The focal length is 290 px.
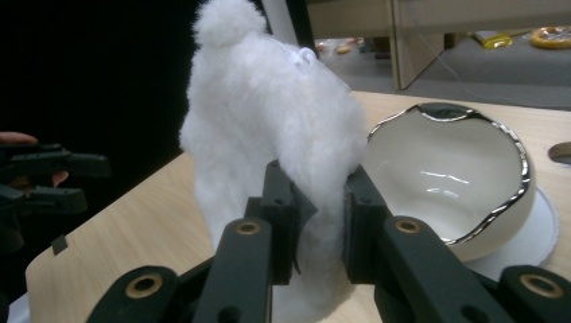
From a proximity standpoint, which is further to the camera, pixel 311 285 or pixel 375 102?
pixel 375 102

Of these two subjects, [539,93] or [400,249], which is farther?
[539,93]

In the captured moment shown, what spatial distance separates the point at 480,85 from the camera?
1578 mm

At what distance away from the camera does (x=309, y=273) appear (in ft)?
0.298

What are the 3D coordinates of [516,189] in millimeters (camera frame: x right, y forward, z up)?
(160, 201, -19)

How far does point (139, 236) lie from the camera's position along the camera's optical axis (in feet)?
1.374

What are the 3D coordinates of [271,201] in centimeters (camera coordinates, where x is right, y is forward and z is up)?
(-0.4, 7.7, -1.1)

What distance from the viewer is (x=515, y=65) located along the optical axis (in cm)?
162.3

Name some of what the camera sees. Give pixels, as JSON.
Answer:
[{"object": "white egg-shaped bowl", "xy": [458, 182]}]

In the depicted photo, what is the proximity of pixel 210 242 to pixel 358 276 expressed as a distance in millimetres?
313

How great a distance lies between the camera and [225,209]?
16.3 centimetres

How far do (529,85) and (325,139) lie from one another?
1.865 m

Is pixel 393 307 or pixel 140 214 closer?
pixel 393 307

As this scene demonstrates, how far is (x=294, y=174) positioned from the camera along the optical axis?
0.088 metres

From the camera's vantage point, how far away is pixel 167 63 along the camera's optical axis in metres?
0.838

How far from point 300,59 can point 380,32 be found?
6.012 feet

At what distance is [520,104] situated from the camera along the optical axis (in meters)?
1.372

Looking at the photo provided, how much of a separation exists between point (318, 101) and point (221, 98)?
0.154ft
